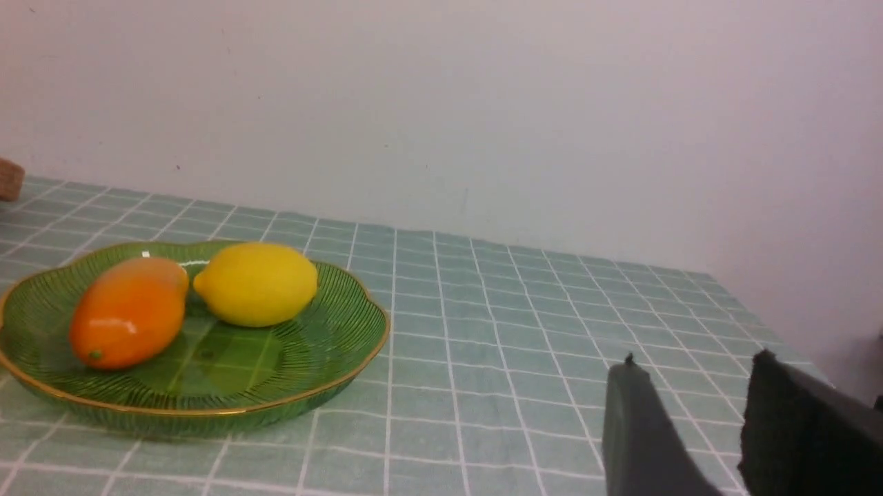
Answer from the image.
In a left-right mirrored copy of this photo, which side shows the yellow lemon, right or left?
Right.
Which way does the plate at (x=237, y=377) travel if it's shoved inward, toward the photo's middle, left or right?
Right.
